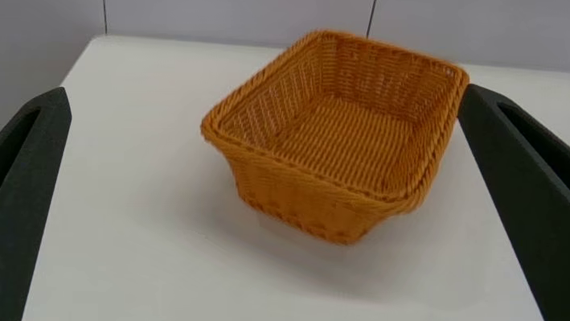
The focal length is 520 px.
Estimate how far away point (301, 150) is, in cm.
57.0
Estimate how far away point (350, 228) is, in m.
0.436
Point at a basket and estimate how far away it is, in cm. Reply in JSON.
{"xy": [328, 132], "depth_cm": 60.1}
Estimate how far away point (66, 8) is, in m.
0.737
